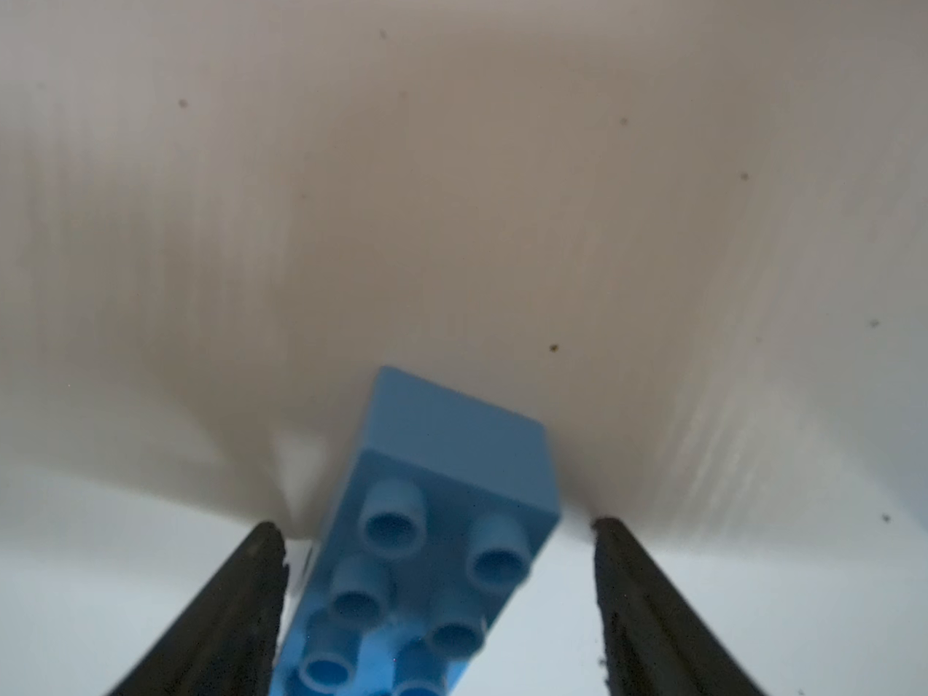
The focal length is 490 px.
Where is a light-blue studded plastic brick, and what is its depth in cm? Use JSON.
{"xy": [447, 510], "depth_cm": 7.4}
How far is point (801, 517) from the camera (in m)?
0.102
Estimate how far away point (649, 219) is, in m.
0.079
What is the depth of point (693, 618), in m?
0.071
